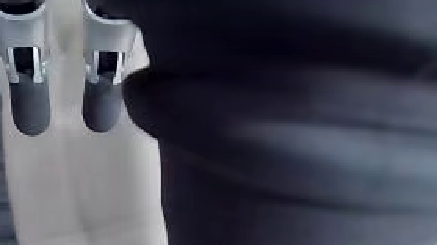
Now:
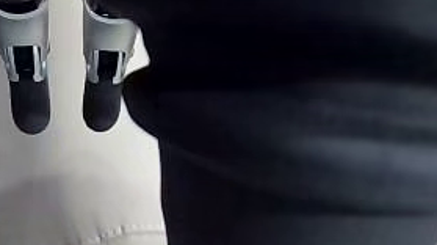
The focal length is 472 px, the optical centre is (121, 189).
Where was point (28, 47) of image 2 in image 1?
on the gripper
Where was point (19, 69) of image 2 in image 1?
on the gripper
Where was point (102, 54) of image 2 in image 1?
on the gripper
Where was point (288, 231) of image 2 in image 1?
on the gripper
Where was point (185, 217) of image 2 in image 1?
on the gripper
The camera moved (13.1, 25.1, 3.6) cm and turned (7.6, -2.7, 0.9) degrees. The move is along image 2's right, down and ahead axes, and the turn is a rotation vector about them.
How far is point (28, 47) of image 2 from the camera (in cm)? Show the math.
Same point in image 1: it moves with the camera, so can't triangulate
Estimated depth ≈ 17.0 cm
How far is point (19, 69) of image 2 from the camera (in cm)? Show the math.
Same point in image 1: it moves with the camera, so can't triangulate
Estimated depth ≈ 17.9 cm
